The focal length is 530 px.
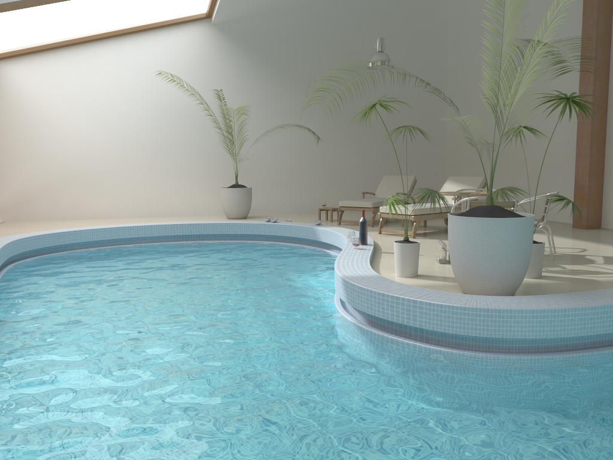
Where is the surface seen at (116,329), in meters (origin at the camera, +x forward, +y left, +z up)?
(4.31, 1.54, -0.81)

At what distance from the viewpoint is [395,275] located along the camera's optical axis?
16.7 feet

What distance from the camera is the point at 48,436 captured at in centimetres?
259

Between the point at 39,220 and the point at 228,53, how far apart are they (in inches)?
210

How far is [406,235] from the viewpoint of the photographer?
197 inches

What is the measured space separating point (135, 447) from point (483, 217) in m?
2.91

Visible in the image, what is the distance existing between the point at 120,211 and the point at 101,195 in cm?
49

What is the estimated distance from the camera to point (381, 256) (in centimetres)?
620

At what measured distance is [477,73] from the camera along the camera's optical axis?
11807 millimetres

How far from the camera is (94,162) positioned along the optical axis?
11142 millimetres

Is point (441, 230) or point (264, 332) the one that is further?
point (441, 230)

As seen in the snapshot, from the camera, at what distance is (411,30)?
12659mm

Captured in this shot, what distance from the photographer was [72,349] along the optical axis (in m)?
3.84

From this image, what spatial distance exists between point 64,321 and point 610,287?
15.3 ft

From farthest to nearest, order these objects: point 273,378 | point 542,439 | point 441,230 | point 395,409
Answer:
1. point 441,230
2. point 273,378
3. point 395,409
4. point 542,439

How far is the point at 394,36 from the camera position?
495 inches

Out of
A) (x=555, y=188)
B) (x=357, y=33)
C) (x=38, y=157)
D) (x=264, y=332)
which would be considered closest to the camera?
(x=264, y=332)

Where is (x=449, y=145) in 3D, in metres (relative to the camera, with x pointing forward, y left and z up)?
(13.06, -3.53, 2.07)

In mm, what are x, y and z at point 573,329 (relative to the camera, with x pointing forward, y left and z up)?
(3597, -1807, -675)

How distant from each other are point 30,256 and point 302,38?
7421 millimetres

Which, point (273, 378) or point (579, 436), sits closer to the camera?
point (579, 436)

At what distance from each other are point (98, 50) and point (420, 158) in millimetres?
7664

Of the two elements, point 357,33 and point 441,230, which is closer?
point 441,230
